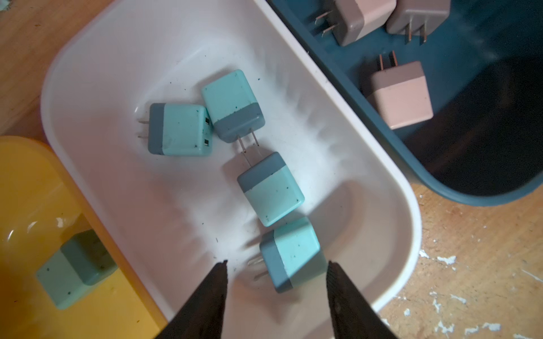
Robot, how far forward along the gripper's pointing direction is the teal plug from your fingertips?
0.043 metres from the fingertips.
Robot, how far forward along the gripper's pointing direction is the white tray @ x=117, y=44 from your fingertips?
0.102 metres from the fingertips.
What would it take, sideways and vertically, for the arm to point at the white tray?
Move the gripper 0.117 metres to the left and 0.099 metres up.
Does the teal plug lie left or right of the jaws?
Right.
